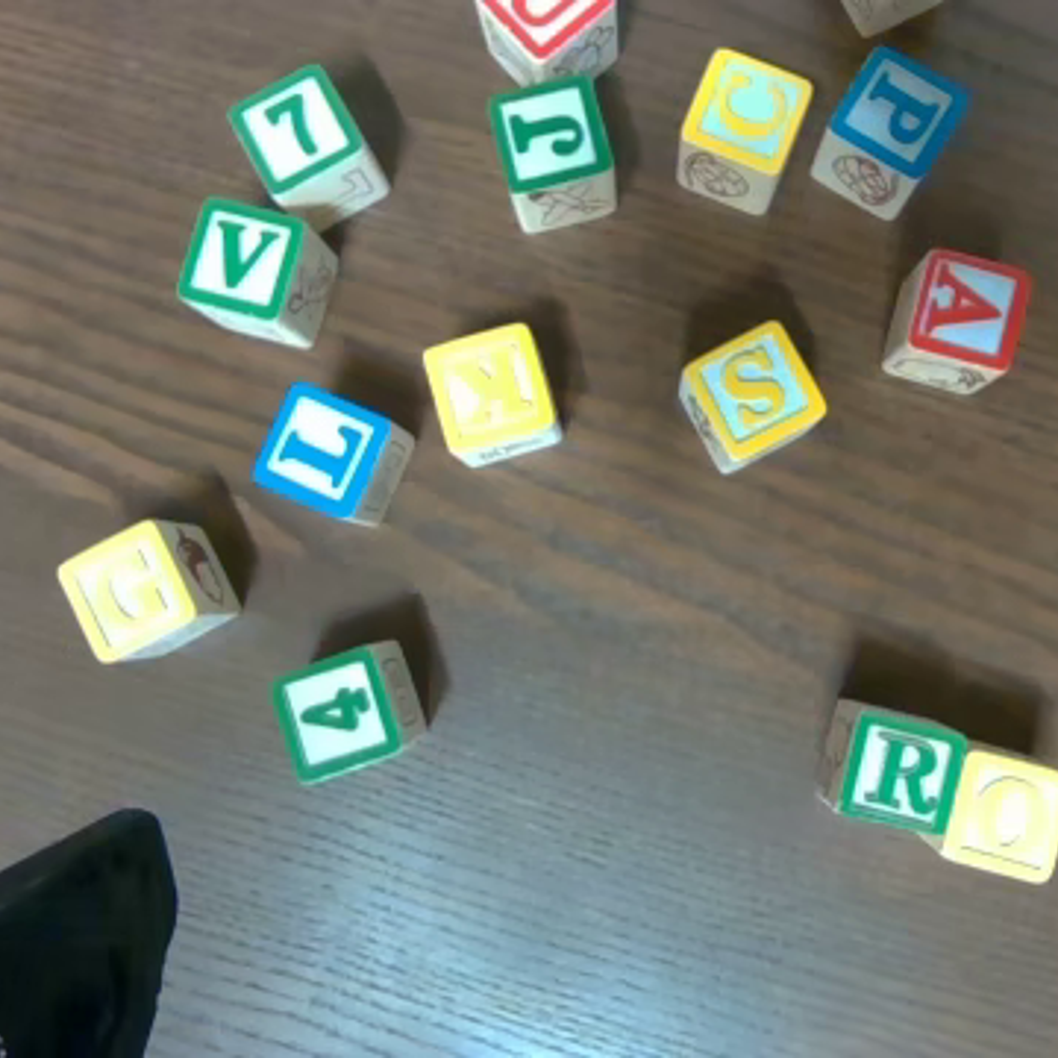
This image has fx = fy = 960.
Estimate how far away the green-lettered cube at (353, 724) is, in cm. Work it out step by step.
Actual size: about 3.0 cm
Opposite edges: (332, 660), (367, 766)
Size in the image = sqrt((367 - 332)^2 + (766 - 660)^2) = 112 px
Distance = focal length * actual size / size in the image = 960 * 3.0 / 112 = 25.7 cm
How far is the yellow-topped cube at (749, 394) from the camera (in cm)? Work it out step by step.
Actual size: about 3.1 cm
Opposite edges: (725, 345), (776, 447)
Size in the image = sqrt((776 - 725)^2 + (447 - 345)^2) = 114 px
Distance = focal length * actual size / size in the image = 960 * 3.1 / 114 = 26.1 cm
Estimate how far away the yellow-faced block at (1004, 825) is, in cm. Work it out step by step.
Actual size: about 3.1 cm
Opposite edges: (991, 872), (1024, 759)
Size in the image = sqrt((1024 - 991)^2 + (872 - 759)^2) = 118 px
Distance = focal length * actual size / size in the image = 960 * 3.1 / 118 = 25.2 cm
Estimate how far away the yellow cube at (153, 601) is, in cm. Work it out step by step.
Actual size: about 3.5 cm
Opposite edges: (119, 533), (177, 648)
Size in the image = sqrt((177 - 119)^2 + (648 - 533)^2) = 129 px
Distance = focal length * actual size / size in the image = 960 * 3.5 / 129 = 26.0 cm
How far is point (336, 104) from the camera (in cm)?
26.5
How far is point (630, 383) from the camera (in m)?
0.29
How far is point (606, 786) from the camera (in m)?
0.28
